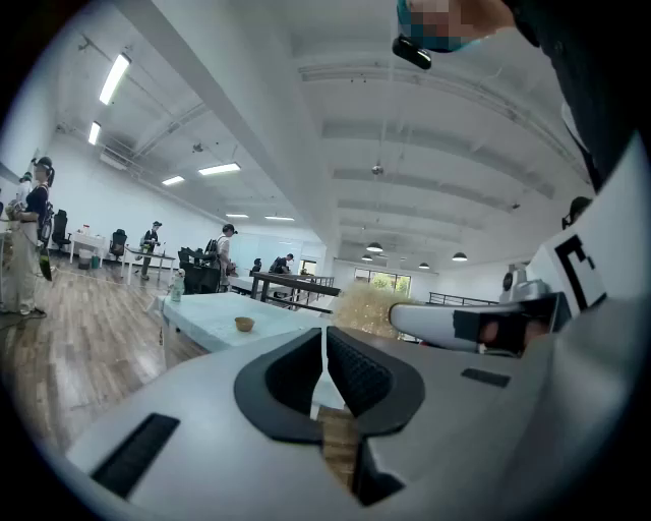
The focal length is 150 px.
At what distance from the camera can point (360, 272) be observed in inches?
249.11

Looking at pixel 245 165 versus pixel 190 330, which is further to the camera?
pixel 245 165

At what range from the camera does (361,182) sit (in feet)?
12.377

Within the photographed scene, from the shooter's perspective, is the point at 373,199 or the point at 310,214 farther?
the point at 373,199

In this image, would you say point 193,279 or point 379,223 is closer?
point 193,279

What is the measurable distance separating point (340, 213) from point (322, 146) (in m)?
3.116

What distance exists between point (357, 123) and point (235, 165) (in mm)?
2310

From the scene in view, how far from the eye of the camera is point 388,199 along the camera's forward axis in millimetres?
4291

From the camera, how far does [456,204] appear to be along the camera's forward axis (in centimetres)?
343.6

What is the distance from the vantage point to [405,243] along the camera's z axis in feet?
19.857

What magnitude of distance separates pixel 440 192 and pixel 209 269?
5040mm

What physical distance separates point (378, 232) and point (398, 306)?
658.8cm

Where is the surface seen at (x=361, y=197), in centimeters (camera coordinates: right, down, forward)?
(118.7, -176.2, 448.9)

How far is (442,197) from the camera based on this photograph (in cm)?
342.8

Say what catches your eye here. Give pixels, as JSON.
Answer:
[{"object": "thin slit", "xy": [323, 346]}]

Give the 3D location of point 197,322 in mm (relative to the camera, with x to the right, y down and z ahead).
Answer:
(-670, 360, 648)

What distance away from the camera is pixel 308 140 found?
6.562 feet

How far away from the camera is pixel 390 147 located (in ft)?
8.080
